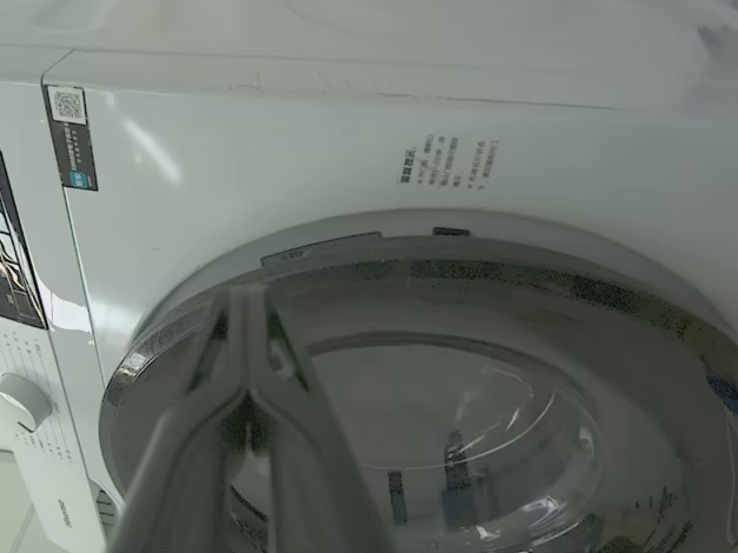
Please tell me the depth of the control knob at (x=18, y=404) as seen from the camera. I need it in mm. 455 mm
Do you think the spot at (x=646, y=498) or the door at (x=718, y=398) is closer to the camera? the door at (x=718, y=398)
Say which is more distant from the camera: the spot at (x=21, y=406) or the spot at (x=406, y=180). the spot at (x=21, y=406)
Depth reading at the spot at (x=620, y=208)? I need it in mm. 354 mm
